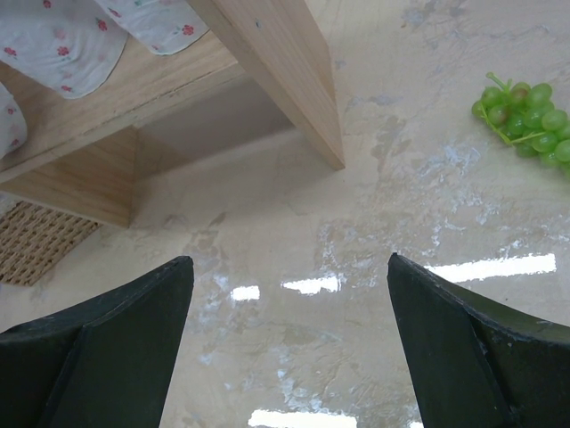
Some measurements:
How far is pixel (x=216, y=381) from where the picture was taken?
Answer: Around 43.9cm.
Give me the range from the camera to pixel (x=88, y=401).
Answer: About 7.5cm.
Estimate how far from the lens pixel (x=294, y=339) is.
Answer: Estimated at 40.9cm.
